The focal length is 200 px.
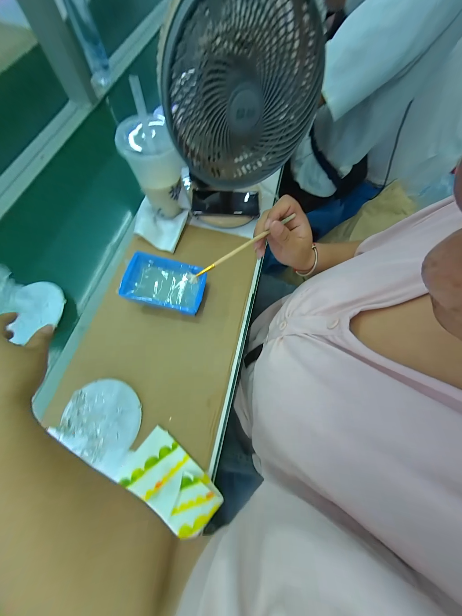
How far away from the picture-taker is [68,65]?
58.2cm

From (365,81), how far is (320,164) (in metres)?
0.30

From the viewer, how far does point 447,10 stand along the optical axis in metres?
0.33

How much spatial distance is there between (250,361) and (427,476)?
33.8 centimetres

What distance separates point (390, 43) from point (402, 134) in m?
0.56

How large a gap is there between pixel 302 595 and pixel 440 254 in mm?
175

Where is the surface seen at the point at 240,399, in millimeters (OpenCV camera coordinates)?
(21, 212, 461)

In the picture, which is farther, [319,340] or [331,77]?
[331,77]

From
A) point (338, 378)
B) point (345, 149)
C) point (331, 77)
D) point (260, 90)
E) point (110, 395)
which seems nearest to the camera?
point (338, 378)

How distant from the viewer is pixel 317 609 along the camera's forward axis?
0.326ft

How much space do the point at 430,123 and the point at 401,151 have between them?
3.81 inches

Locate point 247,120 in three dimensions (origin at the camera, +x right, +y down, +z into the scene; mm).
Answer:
(25, -280, 296)

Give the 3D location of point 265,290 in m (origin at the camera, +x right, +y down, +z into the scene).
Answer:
(0.091, -0.046, 0.518)

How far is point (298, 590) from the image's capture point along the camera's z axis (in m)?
0.11

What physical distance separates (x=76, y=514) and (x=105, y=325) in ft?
0.90

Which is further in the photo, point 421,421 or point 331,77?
point 331,77

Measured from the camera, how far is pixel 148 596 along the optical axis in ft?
0.43

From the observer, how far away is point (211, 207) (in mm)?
685

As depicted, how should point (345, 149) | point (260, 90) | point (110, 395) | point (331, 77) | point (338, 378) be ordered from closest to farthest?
point (338, 378), point (260, 90), point (110, 395), point (331, 77), point (345, 149)

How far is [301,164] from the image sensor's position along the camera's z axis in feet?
2.38

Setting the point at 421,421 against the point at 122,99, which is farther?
the point at 122,99

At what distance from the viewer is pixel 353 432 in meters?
0.15

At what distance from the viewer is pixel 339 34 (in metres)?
0.39
